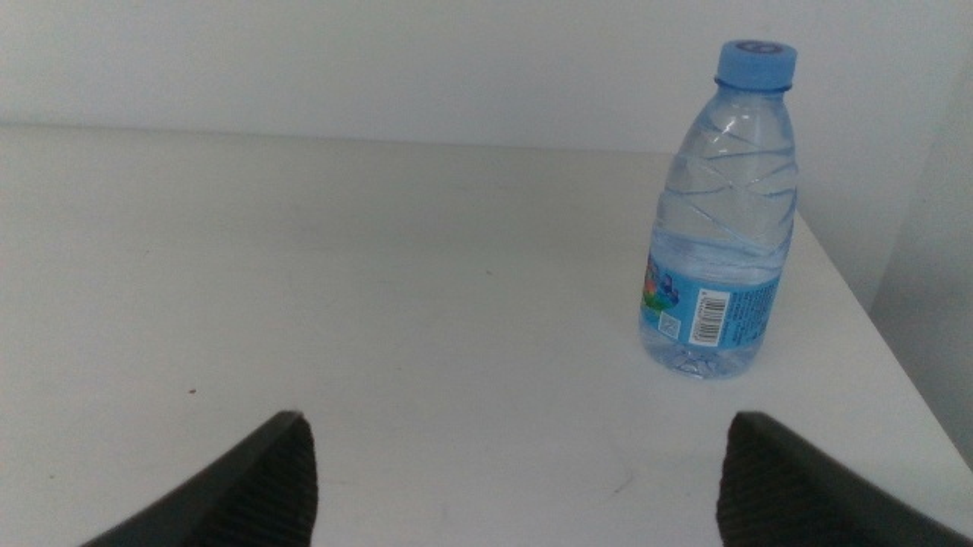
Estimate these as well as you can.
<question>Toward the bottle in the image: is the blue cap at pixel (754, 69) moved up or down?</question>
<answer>down</answer>
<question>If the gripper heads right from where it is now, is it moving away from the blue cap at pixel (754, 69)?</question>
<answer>no</answer>
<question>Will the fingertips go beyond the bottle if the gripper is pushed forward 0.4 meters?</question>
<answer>yes</answer>
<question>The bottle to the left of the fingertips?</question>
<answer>no</answer>
